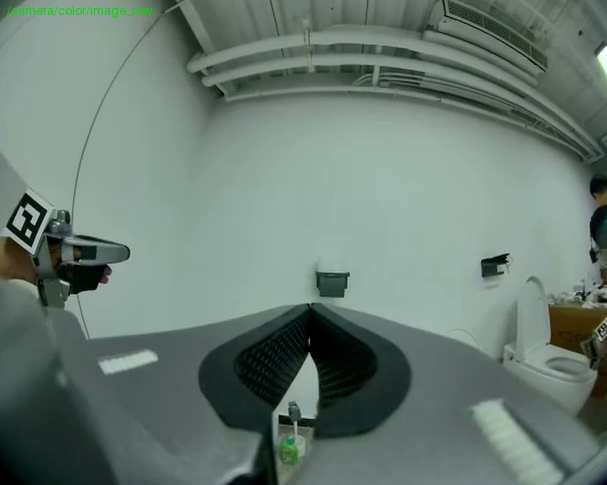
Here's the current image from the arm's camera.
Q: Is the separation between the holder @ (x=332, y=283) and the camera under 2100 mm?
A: Yes.
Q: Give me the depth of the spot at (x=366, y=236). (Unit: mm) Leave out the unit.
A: 1101
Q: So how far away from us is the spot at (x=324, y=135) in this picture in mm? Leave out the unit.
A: 1232
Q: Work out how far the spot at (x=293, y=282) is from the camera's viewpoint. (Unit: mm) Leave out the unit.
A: 1143
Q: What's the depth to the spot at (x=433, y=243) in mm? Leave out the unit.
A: 1017
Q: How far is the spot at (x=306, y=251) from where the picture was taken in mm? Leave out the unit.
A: 1149
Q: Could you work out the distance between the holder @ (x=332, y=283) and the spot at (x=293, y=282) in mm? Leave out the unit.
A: 267
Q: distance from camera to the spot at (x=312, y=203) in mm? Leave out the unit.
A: 1178
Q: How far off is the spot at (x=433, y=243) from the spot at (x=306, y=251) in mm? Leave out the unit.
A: 894
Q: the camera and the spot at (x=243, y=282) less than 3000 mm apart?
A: Yes.
